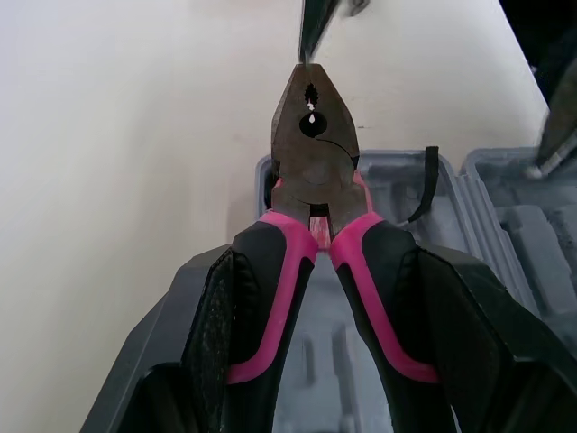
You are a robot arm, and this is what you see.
> How much farther into the scene does the point at (x=209, y=197) lie than the pliers located at (x=310, y=171)?
Approx. 4.8 inches
> How far away does the point at (x=242, y=399) sit from the point where this was shot?
Approx. 2.7 inches
> depth check: the point at (x=382, y=225) vs the point at (x=512, y=244), which is farther
The point at (x=512, y=244)
> Say which is nearer to the lens: the point at (x=196, y=224) or the point at (x=462, y=317).
The point at (x=462, y=317)
> Determine the distance from the pliers located at (x=310, y=171) to the point at (x=209, y=197).
Approx. 5.3 inches
> Give me the range from the camera to the point at (x=288, y=95).
Approx. 4.4 inches
